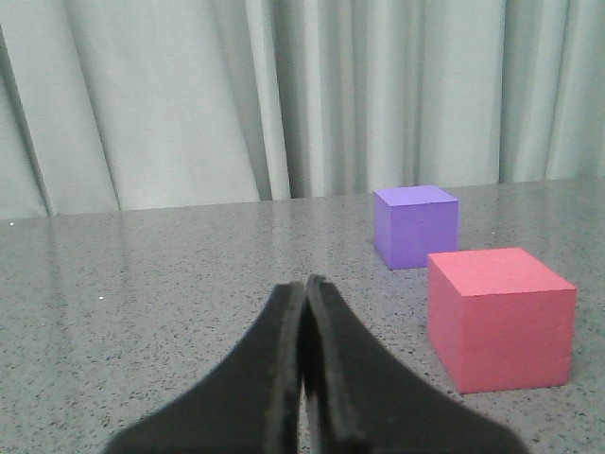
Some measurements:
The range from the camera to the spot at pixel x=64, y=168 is 63.9 cm.
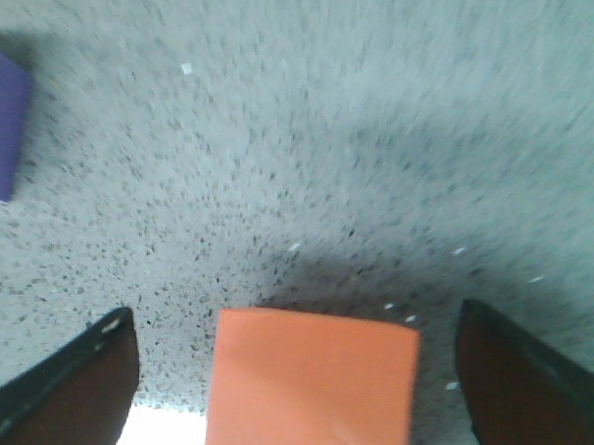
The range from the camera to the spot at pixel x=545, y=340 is 19.6 cm.
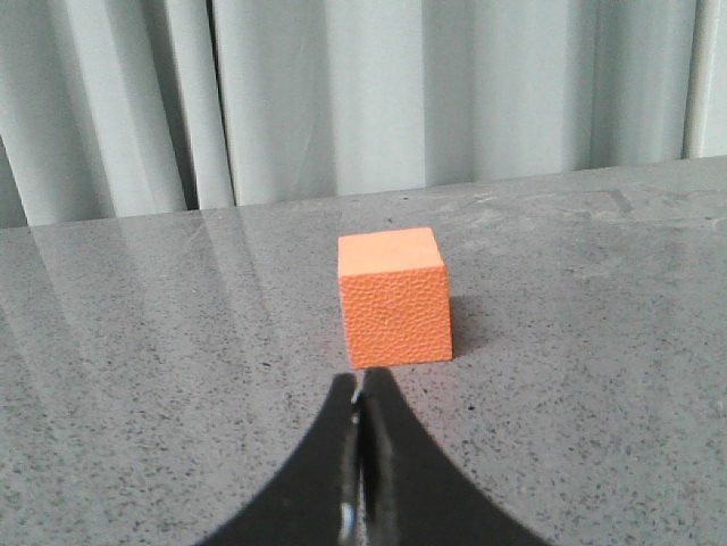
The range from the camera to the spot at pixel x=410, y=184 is 66.7 cm.
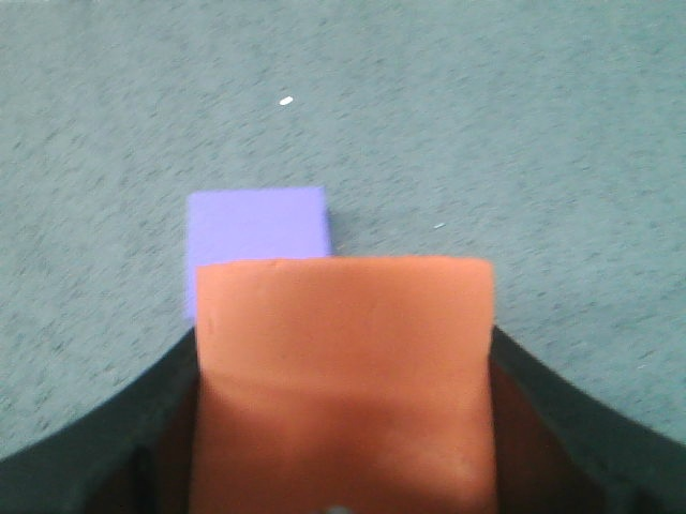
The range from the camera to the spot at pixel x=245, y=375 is 9.3 cm.
